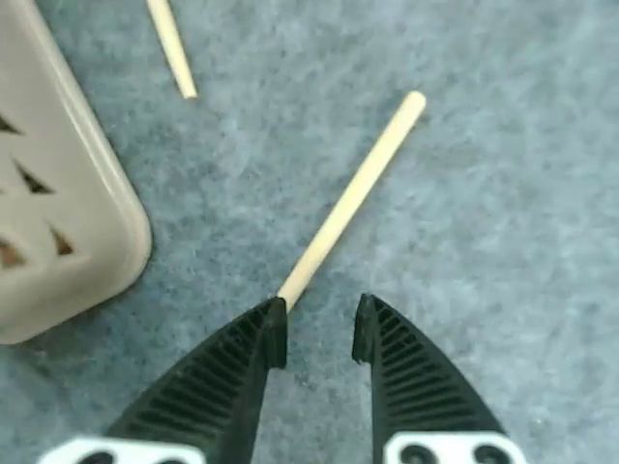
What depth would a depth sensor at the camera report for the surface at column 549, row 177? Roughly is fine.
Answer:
0.12 meters
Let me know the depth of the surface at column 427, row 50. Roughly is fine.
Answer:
0.12 meters
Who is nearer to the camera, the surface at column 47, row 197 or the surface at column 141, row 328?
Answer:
the surface at column 47, row 197
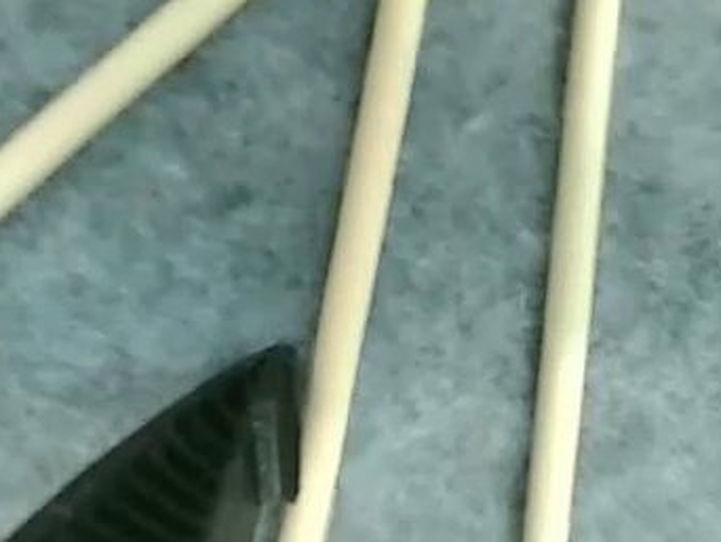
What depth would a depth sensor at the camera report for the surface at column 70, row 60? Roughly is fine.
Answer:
0.12 meters
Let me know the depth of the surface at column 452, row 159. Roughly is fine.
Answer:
0.13 meters
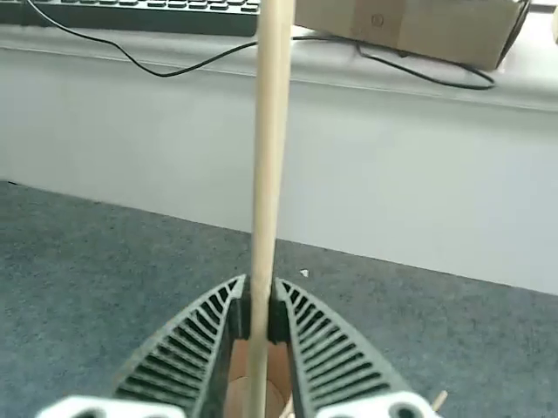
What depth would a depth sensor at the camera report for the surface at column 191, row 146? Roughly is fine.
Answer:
0.48 meters
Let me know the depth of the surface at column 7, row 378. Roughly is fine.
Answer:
0.41 meters
